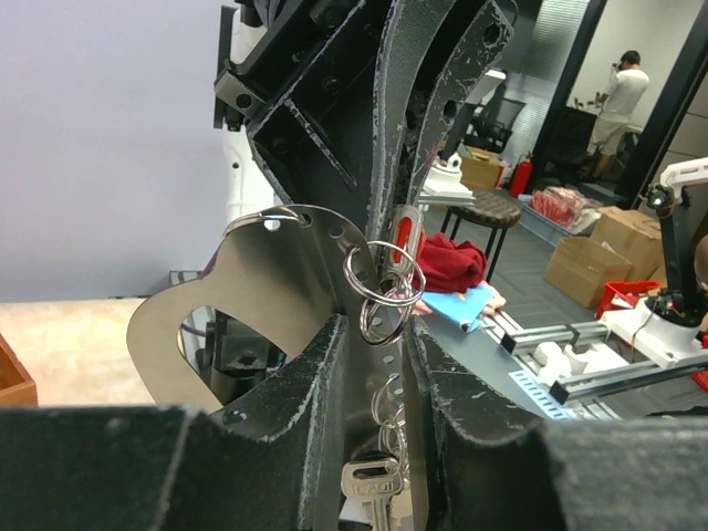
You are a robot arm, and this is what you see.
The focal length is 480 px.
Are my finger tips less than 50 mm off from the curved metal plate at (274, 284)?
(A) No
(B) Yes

B

